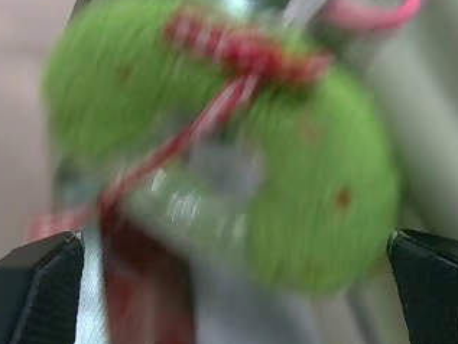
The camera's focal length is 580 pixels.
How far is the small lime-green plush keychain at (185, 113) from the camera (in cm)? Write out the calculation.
Actual size: about 7.3 cm
Opposite edges: (54, 53), (397, 210)
Apparent size = sqrt((397 - 54)^2 + (210 - 53)^2) = 377 px
Depth = focal length * actual size / apparent size = 580 * 7.3 / 377 = 11.2 cm
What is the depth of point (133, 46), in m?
0.106
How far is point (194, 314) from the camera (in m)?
0.180
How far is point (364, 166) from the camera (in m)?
0.100
